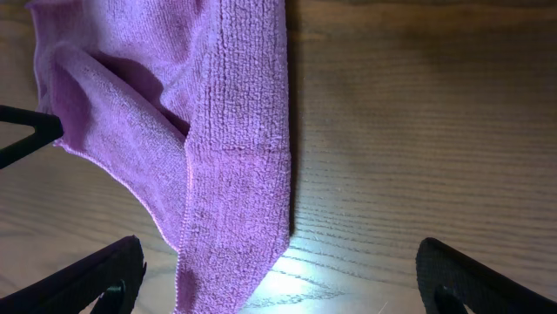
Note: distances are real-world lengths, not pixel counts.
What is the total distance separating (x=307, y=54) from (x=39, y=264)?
33.4 cm

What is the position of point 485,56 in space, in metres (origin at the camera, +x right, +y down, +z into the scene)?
(0.122, -0.058, 0.163)

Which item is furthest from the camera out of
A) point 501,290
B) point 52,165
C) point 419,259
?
point 52,165

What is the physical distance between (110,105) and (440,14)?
0.23 m

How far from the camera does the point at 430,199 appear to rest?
0.18 metres

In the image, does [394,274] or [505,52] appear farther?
[394,274]

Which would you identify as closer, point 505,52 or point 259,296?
point 505,52

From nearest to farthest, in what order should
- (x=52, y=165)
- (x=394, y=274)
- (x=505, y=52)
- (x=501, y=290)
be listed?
(x=501, y=290) < (x=505, y=52) < (x=394, y=274) < (x=52, y=165)

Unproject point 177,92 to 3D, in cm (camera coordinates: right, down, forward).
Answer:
(-7.0, -4.5, 20.1)

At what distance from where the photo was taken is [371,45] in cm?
17.8

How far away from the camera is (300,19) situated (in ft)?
0.61

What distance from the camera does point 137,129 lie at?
209 millimetres

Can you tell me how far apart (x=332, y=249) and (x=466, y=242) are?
0.285 ft

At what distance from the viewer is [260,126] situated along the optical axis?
0.589 feet

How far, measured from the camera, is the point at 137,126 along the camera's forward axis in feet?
0.68

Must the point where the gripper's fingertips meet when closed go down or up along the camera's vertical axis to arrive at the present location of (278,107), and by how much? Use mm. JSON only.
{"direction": "up", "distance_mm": 65}

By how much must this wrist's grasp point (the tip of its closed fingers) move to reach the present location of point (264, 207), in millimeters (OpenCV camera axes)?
(-8, -1, 94)

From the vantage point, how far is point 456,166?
0.18 meters

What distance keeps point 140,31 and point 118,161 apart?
0.10 metres

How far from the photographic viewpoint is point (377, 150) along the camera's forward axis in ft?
0.61

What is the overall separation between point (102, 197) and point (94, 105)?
86 mm

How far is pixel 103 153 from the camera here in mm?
232

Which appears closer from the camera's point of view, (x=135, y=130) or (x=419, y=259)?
(x=419, y=259)

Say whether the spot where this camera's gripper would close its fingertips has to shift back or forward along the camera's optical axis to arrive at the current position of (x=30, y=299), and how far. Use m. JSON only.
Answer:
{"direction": "back", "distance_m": 0.039}

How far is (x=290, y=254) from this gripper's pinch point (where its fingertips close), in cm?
12.6

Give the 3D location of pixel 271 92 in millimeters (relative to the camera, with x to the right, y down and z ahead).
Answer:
(-3, -39, 177)

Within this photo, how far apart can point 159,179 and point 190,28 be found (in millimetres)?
113
